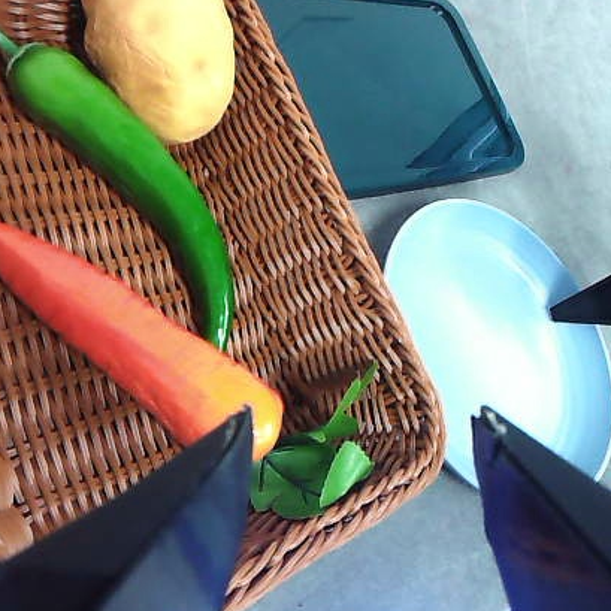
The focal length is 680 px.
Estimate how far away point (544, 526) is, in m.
0.083
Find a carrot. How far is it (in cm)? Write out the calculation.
Location: (123, 335)
Edge pixels: (101, 368), (147, 302)
Size in pixels = sqrt((147 - 101)^2 + (368 - 302)^2) = 80 px
Actual size: about 3.1 cm
Distance = focal length * actual size / size in pixels = 680 * 3.1 / 80 = 26.4 cm
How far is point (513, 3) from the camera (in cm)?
67.7
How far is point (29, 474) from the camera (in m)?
0.249
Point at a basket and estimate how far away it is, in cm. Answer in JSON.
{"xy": [326, 278], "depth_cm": 32.8}
